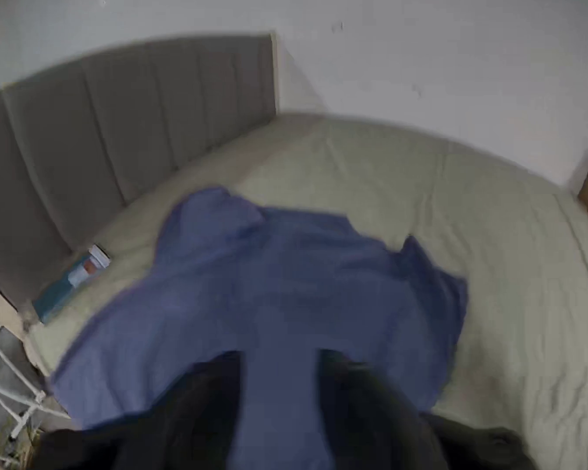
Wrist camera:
In this image, the depth of the spot at pixel (392, 134) is roughly 760 millimetres.
The camera sees the spot at pixel (493, 300) at a depth of 269 millimetres.
The spot at pixel (347, 122) is at a depth of 840 millimetres.
The distance between the lens and the spot at pixel (136, 333) is 235 millimetres.
In the real scene, the spot at pixel (493, 300) and the spot at pixel (347, 122) are separated by 758 millimetres, point to point.
From where the picture was taken, the spot at pixel (99, 250) is about 331 millimetres away.
The spot at pixel (253, 397) appears at a camera distance of 195 millimetres.
In camera coordinates, the spot at pixel (408, 259) has a depth of 324 millimetres.
